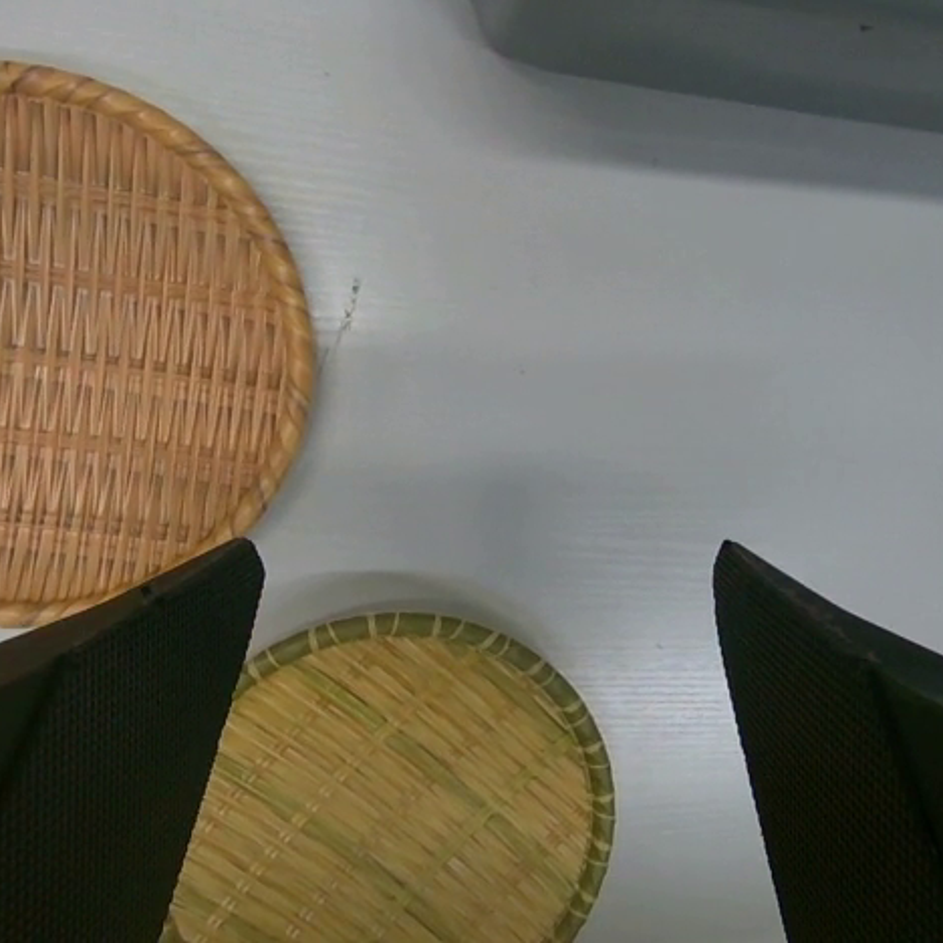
[request] How far would the fingers have to move in a straight line to touch the larger orange round wicker tray near (91, 333)? Measure in centimetres.
[reply] 18.6
[request] How much further along its pointing direction must the tool tip go to reach the level of the small green-rimmed round wicker tray near (414, 780)? Measure in centimetres.
[reply] 1.8
